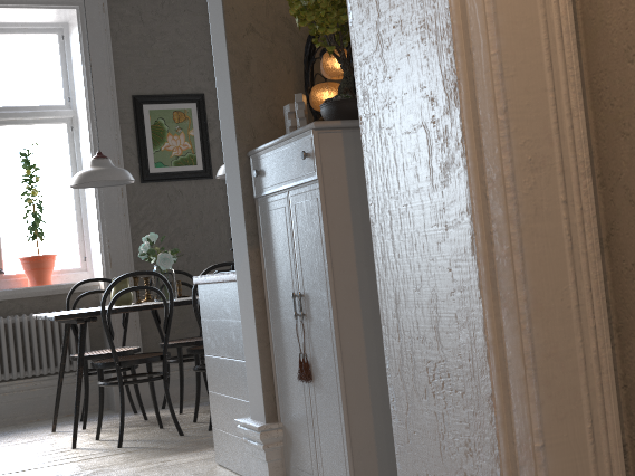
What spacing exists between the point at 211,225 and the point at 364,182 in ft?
13.4

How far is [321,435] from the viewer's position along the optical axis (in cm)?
327

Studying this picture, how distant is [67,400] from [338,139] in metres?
4.39

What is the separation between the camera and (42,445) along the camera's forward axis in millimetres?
5644

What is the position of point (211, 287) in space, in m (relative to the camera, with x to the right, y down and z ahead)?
(-0.46, 0.22, 4.33)

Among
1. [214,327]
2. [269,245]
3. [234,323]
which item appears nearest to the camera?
[269,245]

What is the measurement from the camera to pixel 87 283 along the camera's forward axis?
693cm

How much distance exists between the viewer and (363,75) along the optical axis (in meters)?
1.83

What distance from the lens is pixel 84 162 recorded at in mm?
7084

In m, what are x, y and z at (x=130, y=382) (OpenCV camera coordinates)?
(-1.00, 0.77, 5.34)

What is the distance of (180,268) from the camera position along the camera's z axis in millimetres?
7017

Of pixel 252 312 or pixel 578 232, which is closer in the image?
pixel 578 232

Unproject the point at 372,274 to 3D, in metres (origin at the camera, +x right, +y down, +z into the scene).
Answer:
(0.17, 0.11, 3.13)

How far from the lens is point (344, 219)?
3.10 meters

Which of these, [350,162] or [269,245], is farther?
[269,245]

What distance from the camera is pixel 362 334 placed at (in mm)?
3101

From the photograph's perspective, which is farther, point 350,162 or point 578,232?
point 350,162

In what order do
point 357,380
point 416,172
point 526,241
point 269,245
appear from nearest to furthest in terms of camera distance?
point 526,241, point 416,172, point 357,380, point 269,245

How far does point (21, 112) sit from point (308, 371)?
4.46 metres

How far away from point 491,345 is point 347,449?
163 cm

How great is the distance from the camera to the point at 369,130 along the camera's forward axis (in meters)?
1.82

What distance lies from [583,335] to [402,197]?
40cm

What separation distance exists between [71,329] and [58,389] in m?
0.49
